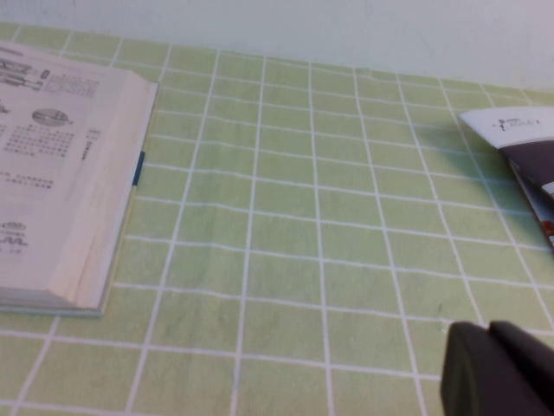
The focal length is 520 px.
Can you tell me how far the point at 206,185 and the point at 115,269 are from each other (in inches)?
4.05

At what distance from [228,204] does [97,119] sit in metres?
0.126

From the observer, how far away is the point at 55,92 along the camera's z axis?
42.2cm

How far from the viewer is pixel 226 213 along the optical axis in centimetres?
38.0

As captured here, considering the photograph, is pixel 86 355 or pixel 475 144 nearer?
pixel 86 355

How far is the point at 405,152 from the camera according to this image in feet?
1.562

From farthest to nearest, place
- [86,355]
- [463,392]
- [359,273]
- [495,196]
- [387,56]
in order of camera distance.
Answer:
[387,56]
[495,196]
[359,273]
[86,355]
[463,392]

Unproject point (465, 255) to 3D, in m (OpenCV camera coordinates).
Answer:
(0.139, 0.027, 0.387)

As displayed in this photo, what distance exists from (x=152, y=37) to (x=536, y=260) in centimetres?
41.7

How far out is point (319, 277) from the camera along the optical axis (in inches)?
13.74

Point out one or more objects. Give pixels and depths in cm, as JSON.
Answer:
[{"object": "book", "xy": [61, 156], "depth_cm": 37.0}]

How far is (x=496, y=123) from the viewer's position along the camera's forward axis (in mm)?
493

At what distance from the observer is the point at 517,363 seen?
0.318 feet

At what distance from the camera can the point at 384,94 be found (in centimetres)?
55.0

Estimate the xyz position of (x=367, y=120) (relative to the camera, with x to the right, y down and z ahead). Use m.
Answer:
(0.089, -0.096, 0.508)

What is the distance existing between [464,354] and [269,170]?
1.094 feet

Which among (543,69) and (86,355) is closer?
(86,355)

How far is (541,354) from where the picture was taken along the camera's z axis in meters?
0.099
